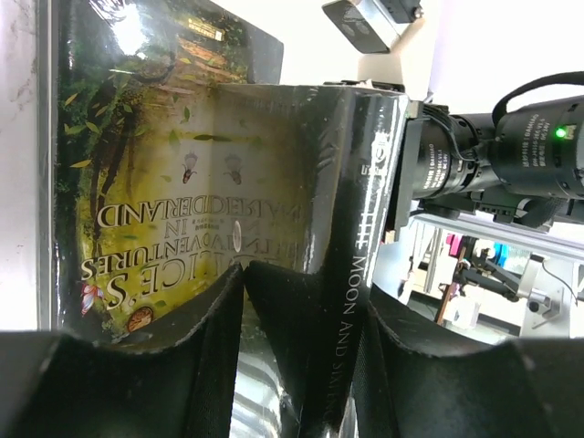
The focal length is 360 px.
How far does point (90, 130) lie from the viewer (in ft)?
0.489

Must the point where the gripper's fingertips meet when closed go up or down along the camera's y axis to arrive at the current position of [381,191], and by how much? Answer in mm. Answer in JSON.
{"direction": "up", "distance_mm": 26}

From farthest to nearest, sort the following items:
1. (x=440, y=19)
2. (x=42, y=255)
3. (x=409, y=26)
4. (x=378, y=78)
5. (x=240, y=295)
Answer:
(x=440, y=19) → (x=378, y=78) → (x=409, y=26) → (x=42, y=255) → (x=240, y=295)

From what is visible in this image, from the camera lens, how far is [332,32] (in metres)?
0.330

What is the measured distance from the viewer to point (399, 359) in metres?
0.067

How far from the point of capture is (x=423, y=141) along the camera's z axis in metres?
0.218

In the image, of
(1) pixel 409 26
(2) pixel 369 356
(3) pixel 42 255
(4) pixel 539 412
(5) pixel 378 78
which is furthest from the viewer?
(5) pixel 378 78

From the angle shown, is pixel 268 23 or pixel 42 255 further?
pixel 268 23

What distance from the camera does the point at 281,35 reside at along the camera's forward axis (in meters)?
0.267

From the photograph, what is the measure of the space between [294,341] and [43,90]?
136 mm

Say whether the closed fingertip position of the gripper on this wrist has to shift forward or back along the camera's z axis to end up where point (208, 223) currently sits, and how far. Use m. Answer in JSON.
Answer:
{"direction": "forward", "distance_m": 0.073}

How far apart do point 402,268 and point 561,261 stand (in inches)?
16.75

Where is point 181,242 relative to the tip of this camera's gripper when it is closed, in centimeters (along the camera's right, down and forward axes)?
(-6.6, -0.6, 6.0)

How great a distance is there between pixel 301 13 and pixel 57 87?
0.206 metres

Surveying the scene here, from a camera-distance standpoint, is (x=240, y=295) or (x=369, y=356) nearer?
(x=369, y=356)

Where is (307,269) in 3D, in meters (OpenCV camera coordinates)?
(0.003, 0.015, 0.108)

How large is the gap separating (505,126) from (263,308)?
7.31 inches

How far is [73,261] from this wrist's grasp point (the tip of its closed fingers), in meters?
0.098

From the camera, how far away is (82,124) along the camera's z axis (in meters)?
0.146

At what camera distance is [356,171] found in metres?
0.094

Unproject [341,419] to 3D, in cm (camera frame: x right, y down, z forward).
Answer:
(1.3, 6.0, 10.7)

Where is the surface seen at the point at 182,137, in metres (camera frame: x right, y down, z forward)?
(-0.061, -0.044, 0.191)

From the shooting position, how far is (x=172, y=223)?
0.200 metres

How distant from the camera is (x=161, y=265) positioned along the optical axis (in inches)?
7.88

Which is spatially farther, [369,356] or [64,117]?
[64,117]

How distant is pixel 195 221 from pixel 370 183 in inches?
5.71

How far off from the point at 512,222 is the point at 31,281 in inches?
12.16
